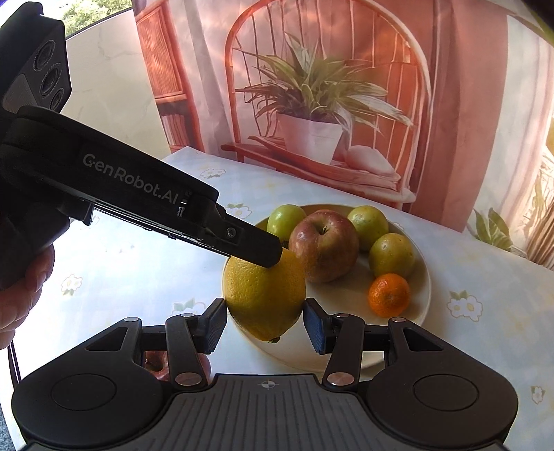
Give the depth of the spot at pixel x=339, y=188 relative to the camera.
478 mm

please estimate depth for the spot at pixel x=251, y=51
391 mm

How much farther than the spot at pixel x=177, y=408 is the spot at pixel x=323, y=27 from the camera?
243 mm

